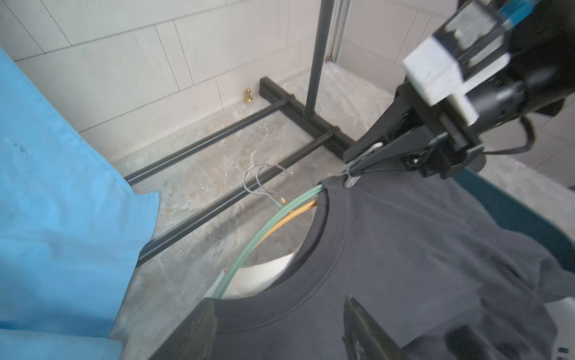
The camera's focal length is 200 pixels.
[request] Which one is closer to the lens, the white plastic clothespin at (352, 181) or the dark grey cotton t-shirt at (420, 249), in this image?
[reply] It's the dark grey cotton t-shirt.
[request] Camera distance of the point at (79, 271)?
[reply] It's 25.9 cm away.
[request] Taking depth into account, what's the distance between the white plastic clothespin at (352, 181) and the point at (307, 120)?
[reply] approx 27.1 cm
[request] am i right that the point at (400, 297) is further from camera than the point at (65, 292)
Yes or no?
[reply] no
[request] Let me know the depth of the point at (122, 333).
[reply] Looks like 27.3 cm.
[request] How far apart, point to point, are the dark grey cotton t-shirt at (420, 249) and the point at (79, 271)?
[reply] About 41.0 cm apart.
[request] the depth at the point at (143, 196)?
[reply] 38.3 cm or so.
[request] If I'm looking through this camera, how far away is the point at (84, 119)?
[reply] Close to 38.5 cm.
